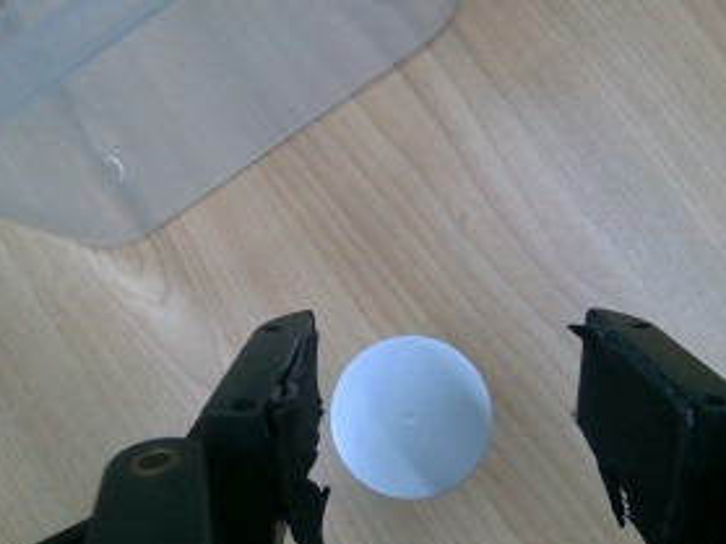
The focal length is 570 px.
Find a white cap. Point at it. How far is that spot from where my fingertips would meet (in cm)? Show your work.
Where the fingertips would meet: pixel (446, 355), depth ≈ 11.2 cm
White cap: pixel (412, 402), depth ≈ 13.8 cm
Forward = object depth - fingertip depth = 13.8 - 11.2 = 2.6 cm
Right of the fingertips ≈ -0.6 cm
Down from the fingertips ≈ 1.3 cm
Total distance = √(forward² + right² + down²) = √(2.6² + (-0.6)² + 1.3²) = 3.0 cm
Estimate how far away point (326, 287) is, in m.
0.196
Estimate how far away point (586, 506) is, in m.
0.187
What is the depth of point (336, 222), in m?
0.198
